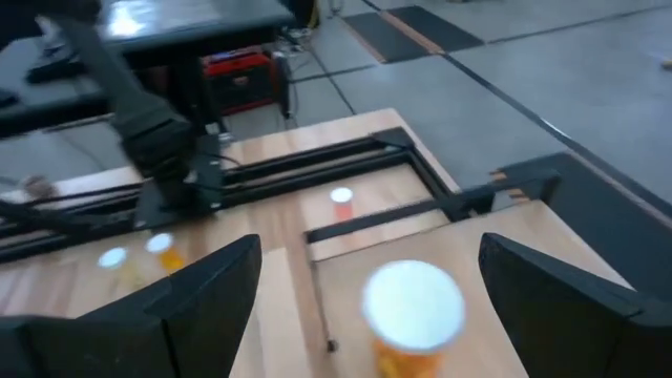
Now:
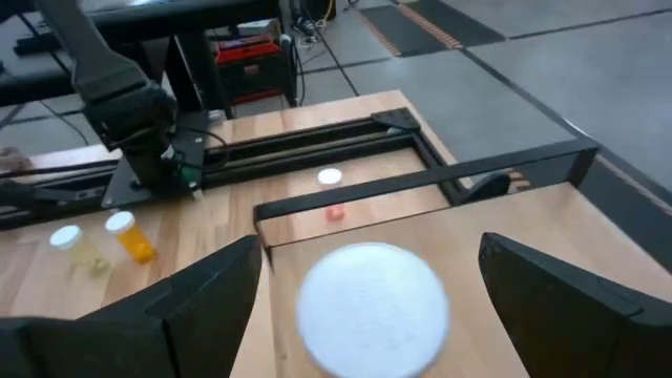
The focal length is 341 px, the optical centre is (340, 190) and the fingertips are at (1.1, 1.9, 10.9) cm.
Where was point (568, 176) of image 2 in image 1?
[541, 196]
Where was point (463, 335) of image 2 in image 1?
[472, 325]
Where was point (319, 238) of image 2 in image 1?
[349, 254]
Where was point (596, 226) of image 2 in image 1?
[567, 241]
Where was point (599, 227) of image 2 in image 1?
[569, 242]
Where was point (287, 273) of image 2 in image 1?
[331, 284]
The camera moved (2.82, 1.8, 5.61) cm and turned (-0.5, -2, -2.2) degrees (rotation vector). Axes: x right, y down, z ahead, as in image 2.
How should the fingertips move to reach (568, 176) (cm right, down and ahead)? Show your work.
Match in image 1: (541, 196)
Lens distortion: small
With the camera's turn undone = (541, 196) rotated by (0.5, 2, 2.2) degrees = (557, 201)
Shift in y = 201 - 176 = 25 px
Pixels from centre = 201 - 190 = 11 px
Depth = (focal length * move down - pixels from centre * move ahead) / shift = (341 * 1.8 - 11 * 5.61) / 25 = (613.8 - 61.71) / 25 = 552.09 / 25 = 22.1 cm
Right of the camera: about 15.0 cm
Down from the camera: about -0.9 cm
From the fingertips = (right, down, depth) - fingertips = (15.0, -0.9, 22.1) - (1.1, 1.9, 10.9) = (13.9, -2.8, 11.2) cm
Between the fingers? no
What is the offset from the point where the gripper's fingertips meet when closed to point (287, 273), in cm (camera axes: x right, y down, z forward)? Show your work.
Match in image 1: (331, 284)
Lens distortion: small
With the camera's turn undone = (331, 284) rotated by (0.5, 2, 2.2) degrees = (339, 281)
Shift in x = 339 - 287 = 52 px
Pixels from centre = 339 - 340 = -1 px
Depth = (focal length * move right - pixels from centre * move ahead) / shift = (341 * 2.82 - (-1) * 5.61) / 52 = (961.62 - (-5.61)) / 52 = 967.23 / 52 = 18.6 cm
Right of the camera = (x - centre x) * depth / focal length = (287 - 340) * 18.6 / 341 = -2.9 cm
Down from the camera = (y - centre y) * depth / focal length = (273 - 190) * 18.6 / 341 = 4.5 cm
From the fingertips = (right, down, depth) - fingertips = (-2.9, 4.5, 18.6) - (1.1, 1.9, 10.9) = (-4.0, 2.6, 7.7) cm
Between the fingers? no
